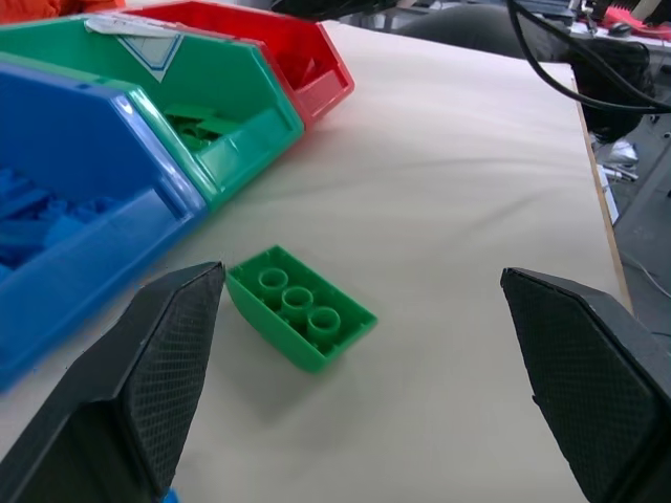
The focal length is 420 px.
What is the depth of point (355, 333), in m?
0.156
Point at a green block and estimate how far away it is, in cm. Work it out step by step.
Position in the image: (295, 308)
Opposite edges: (266, 339), (319, 276)
Apparent size = √((319 - 266)² + (339 - 276)²) = 82 px
Real size ≈ 3.5 cm
Distance from the camera = focal length × real size / apparent size = 420 × 3.5 / 82 = 17.9 cm
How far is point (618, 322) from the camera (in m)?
0.068
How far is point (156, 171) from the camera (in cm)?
18.6
